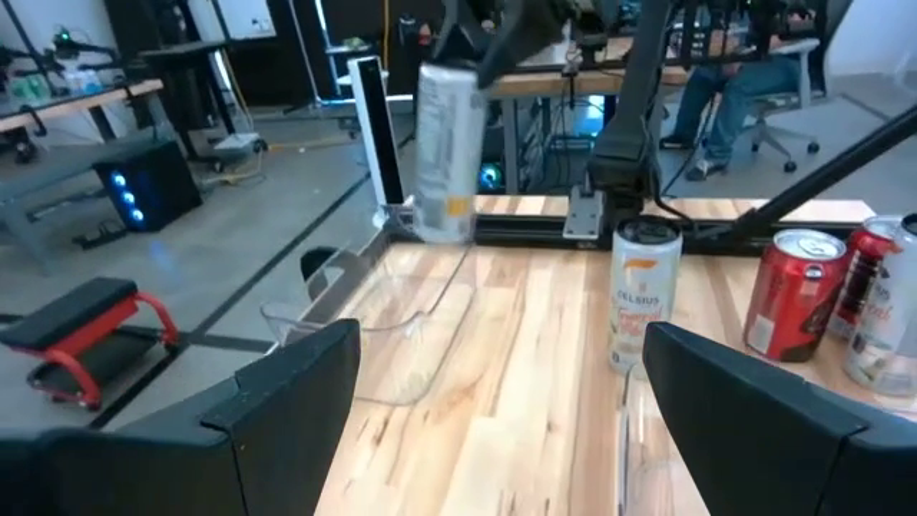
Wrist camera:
remaining stroke from the jaw tips to the red can near (804, 264) (cm): 28
